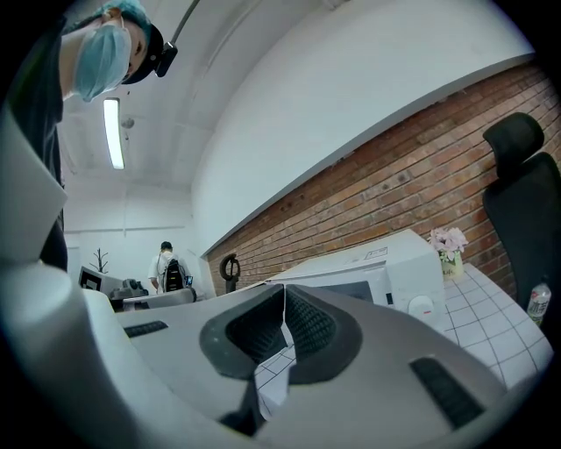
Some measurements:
### Please tell me the depth of the spot at (341, 153) as seen from the camera. Measure in m.
It's 0.58 metres away.

### which one is more distant the spot at (266, 183) or the spot at (170, 169)
That's the spot at (170, 169).

### depth from camera for the spot at (317, 275)
Measure in m.
The spot at (317, 275) sits about 0.28 metres away.

### Depth to the spot at (231, 130), please. Measure in m.
I'd say 1.27 metres.

### Checking: how far is the spot at (209, 291) from my camera right now (m)?
2.21 metres, roughly.

